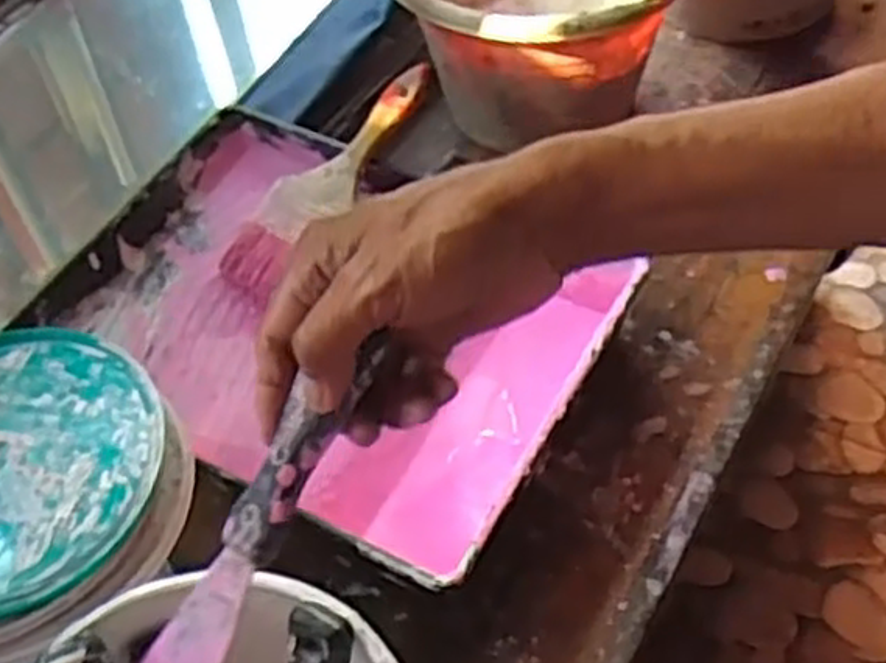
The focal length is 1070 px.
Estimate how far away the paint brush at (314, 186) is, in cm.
77.2
